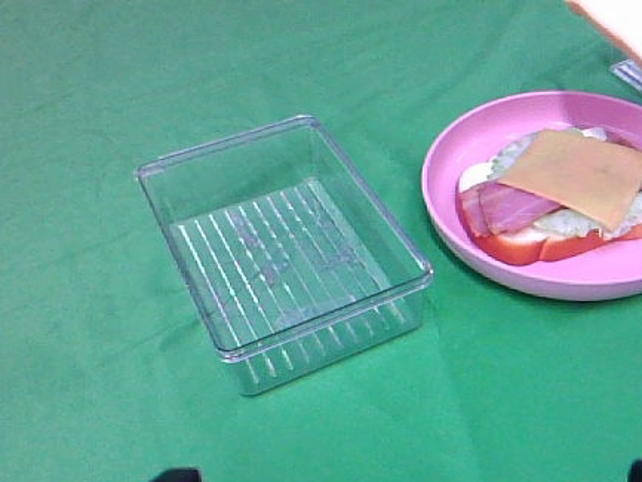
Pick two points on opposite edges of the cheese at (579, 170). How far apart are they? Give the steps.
True span ~ 8.5 cm
Edge pixels: (528, 148), (635, 195)
Apparent span = sqrt((635 - 528)**2 + (195 - 148)**2) = 117 px
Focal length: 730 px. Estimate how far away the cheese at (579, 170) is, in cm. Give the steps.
Distance from the camera = focal length * true span / apparent span = 730 * 8.5 / 117 = 53.0 cm
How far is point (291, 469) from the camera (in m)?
0.40
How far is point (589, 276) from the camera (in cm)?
48.7
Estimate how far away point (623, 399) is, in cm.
42.9
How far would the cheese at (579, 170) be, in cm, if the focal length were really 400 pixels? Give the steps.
Distance from the camera = focal length * true span / apparent span = 400 * 8.5 / 117 = 29.1 cm
